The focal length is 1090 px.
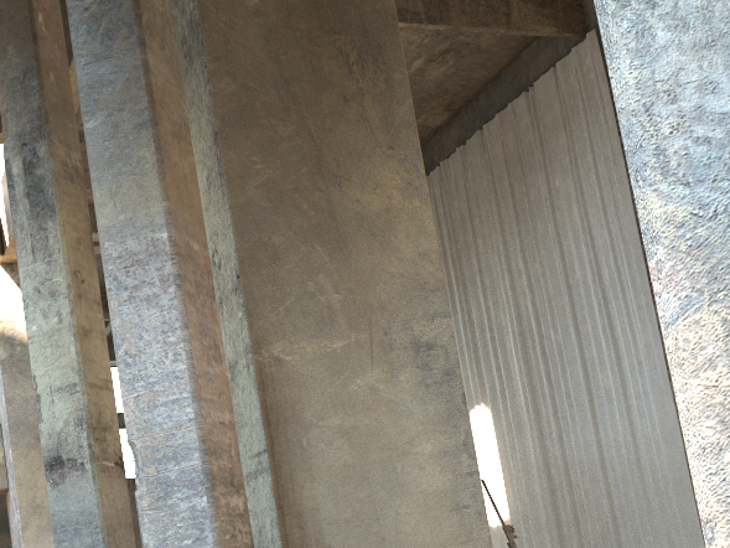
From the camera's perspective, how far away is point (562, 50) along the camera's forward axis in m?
16.9

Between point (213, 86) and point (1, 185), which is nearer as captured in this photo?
point (213, 86)

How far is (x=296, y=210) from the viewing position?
5.33m

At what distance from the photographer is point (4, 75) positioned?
627cm

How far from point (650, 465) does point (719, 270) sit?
1387 centimetres

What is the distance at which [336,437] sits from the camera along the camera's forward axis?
5.02m

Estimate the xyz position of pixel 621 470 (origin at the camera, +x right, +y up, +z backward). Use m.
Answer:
(3.58, -2.73, -15.26)

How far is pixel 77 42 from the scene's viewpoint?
14.7ft

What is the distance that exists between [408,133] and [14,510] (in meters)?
7.21

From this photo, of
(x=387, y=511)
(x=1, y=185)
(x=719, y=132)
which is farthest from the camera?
(x=1, y=185)

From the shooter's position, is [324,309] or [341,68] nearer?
[324,309]

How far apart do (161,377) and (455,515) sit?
1.81 metres

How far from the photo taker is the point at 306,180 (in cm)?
541

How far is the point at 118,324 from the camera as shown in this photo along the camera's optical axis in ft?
13.6

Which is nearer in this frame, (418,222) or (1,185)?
(418,222)

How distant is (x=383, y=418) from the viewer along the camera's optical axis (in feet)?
16.9

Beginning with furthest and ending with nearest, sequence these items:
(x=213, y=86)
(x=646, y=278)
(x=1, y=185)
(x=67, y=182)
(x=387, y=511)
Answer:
(x=646, y=278) > (x=1, y=185) > (x=67, y=182) > (x=213, y=86) > (x=387, y=511)

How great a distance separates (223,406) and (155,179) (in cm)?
90

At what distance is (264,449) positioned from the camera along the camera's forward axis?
4.85 m

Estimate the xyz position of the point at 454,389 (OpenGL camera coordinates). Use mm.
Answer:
(438, -567, -5378)

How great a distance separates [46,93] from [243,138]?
4.92ft

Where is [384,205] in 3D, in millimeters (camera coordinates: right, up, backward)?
(93, 330, -5551)

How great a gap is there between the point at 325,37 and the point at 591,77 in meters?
10.9
